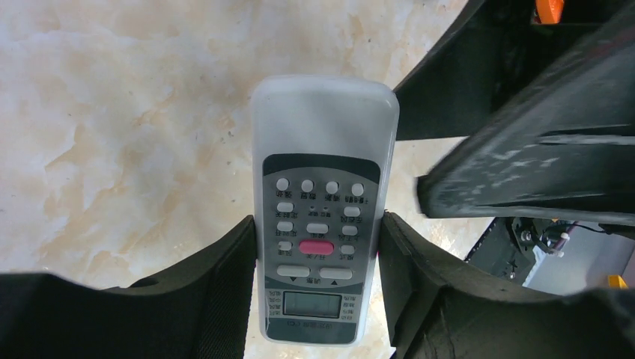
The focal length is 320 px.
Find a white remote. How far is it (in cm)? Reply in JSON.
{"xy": [325, 117], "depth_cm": 11.5}
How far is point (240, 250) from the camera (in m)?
0.11
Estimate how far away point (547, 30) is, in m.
0.14
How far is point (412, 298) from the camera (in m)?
0.09
